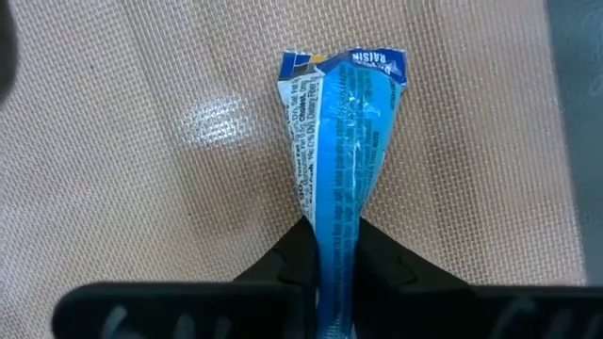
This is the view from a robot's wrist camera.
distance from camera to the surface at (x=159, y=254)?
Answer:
12.4cm.
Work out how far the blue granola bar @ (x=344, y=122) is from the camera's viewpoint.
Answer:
8.3cm.
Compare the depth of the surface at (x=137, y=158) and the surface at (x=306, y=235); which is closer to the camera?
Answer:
The surface at (x=306, y=235).
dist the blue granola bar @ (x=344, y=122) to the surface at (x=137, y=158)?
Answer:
8.2cm.
